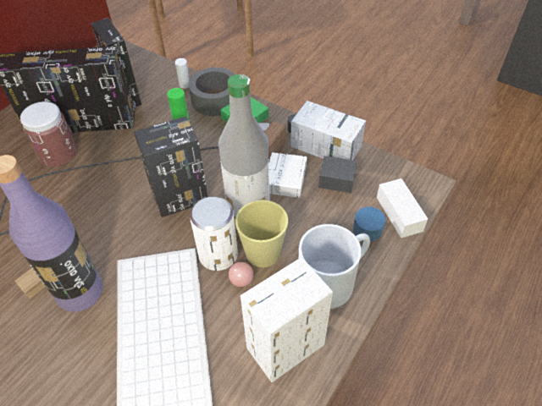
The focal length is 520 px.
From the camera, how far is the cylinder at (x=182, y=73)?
~44.7 inches
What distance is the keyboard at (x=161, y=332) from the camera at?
~30.7 inches
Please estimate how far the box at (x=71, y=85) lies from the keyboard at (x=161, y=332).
~20.3 inches
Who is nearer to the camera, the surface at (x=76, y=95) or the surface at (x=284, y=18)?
the surface at (x=76, y=95)
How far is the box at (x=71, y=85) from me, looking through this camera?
~39.0 inches
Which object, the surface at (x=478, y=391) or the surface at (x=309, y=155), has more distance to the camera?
the surface at (x=478, y=391)
